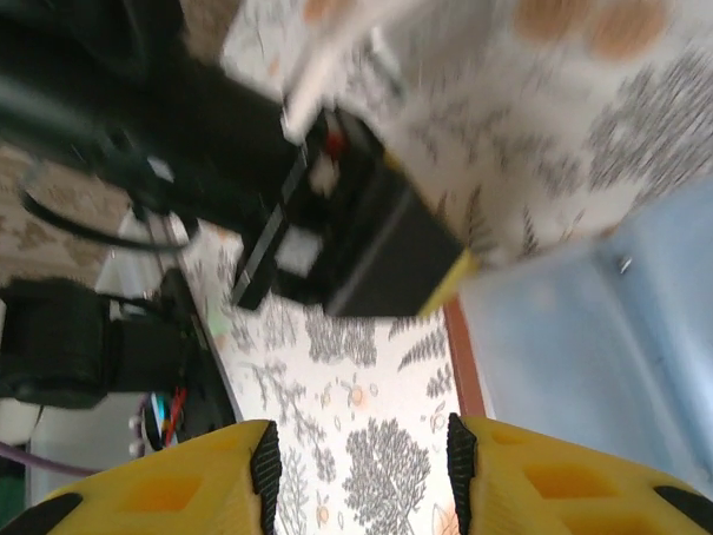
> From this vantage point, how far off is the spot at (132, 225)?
Roughly 58.8 centimeters from the viewpoint.
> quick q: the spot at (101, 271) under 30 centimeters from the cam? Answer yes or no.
No.
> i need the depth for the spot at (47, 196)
Maybe 57.9 centimeters.
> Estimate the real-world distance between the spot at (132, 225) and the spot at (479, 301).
It comes to 51.2 centimeters.
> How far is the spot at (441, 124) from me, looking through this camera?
Roughly 25.2 centimeters.
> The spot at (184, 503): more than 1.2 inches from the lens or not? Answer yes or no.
Yes.
